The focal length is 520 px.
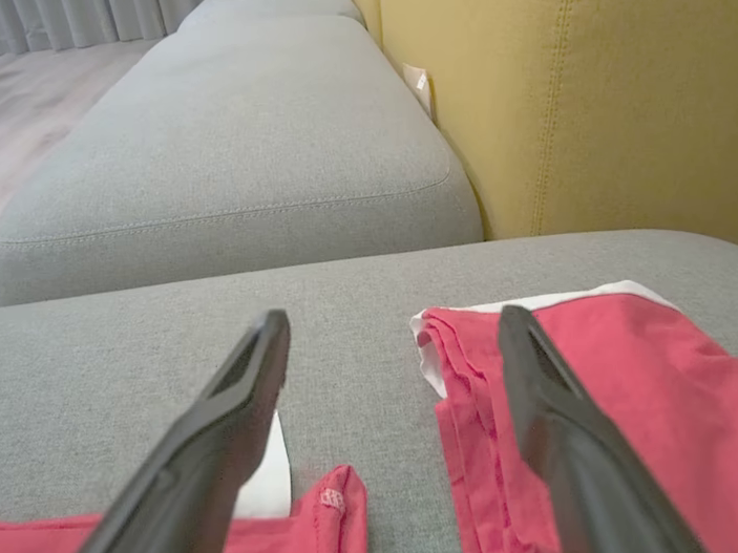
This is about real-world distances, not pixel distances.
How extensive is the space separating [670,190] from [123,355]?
521mm

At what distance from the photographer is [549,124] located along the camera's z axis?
48.9 centimetres

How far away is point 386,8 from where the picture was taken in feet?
4.182

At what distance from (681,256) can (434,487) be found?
285 millimetres

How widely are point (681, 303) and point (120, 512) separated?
1.140ft

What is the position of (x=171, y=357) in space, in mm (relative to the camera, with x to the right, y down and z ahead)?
(-115, 47, 304)

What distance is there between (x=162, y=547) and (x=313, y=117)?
685 mm

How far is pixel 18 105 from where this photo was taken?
2.298m

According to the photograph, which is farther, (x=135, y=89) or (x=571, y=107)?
(x=135, y=89)

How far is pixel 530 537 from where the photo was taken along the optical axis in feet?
0.536

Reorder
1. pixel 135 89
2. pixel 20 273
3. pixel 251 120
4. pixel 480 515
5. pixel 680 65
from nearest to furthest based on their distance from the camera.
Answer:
pixel 480 515 < pixel 680 65 < pixel 20 273 < pixel 251 120 < pixel 135 89

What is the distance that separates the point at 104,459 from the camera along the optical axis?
243 mm

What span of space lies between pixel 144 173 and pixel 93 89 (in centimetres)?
217.6

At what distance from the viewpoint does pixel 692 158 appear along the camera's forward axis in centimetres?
50.2

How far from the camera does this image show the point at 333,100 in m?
0.758

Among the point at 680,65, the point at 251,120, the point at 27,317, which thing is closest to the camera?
the point at 27,317

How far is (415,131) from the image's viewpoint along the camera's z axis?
671 millimetres

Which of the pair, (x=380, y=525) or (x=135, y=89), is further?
(x=135, y=89)

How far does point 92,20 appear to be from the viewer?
3281 millimetres

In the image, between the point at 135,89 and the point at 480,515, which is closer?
the point at 480,515

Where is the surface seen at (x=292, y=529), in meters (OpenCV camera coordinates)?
(-0.030, 0.099, 0.202)

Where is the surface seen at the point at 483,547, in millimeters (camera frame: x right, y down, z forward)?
(41, 97, 181)

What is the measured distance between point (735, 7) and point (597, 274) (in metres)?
0.276
